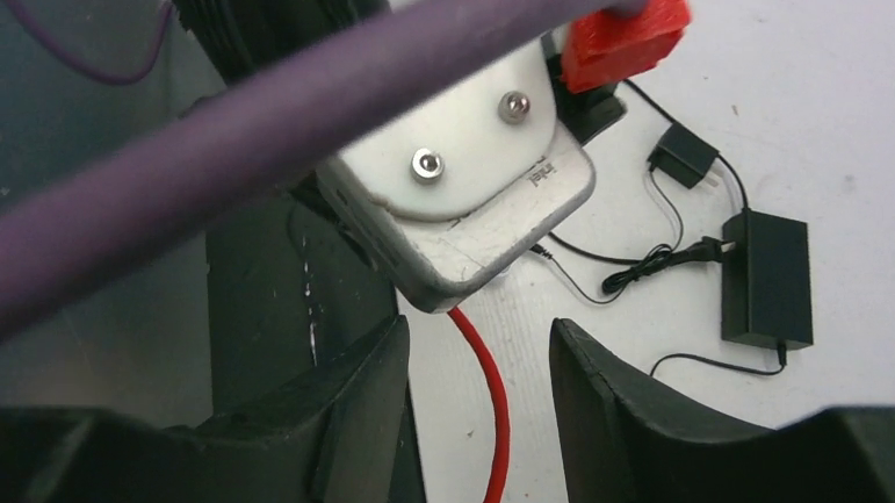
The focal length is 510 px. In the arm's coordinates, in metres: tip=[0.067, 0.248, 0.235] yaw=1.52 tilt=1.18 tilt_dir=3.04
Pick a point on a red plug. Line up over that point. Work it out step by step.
Red plug: pixel (616, 47)
Spot straight below the gripper: (478, 325)
Error right in the image ~ 0.013 m
Error up in the image ~ 0.029 m
Image right, in the arm's axes = (cos(yaw), sin(yaw)) = (cos(1.52), sin(1.52)) = (0.051, 0.999)
Image up, in the arm's axes = (-sin(yaw), cos(yaw)) = (-0.999, 0.051)
Move = error right * image right + error up * image up = 0.013 * (0.051, 0.999) + 0.029 * (-0.999, 0.051) = (-0.028, 0.014) m
Goal = tip + move = (0.067, 0.248) + (-0.028, 0.014) = (0.039, 0.262) m
Distance to move = sqrt((-0.028)**2 + 0.014**2) = 0.031 m
Lined up before moving (within 0.02 m)? 0.031 >= 0.02, so no
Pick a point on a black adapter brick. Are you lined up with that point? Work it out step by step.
Black adapter brick: pixel (767, 308)
Spot straight below the gripper: (478, 325)
Error right in the image ~ 0.249 m
Error up in the image ~ 0.056 m
Image right, in the arm's axes = (cos(yaw), sin(yaw)) = (cos(1.52), sin(1.52)) = (0.051, 0.999)
Image up, in the arm's axes = (-sin(yaw), cos(yaw)) = (-0.999, 0.051)
Move = error right * image right + error up * image up = 0.249 * (0.051, 0.999) + 0.056 * (-0.999, 0.051) = (-0.043, 0.252) m
Goal = tip + move = (0.067, 0.248) + (-0.043, 0.252) = (0.024, 0.500) m
Distance to move = sqrt((-0.043)**2 + 0.252**2) = 0.256 m
Lined up (within 0.02 m)? 0.256 >= 0.02, so no
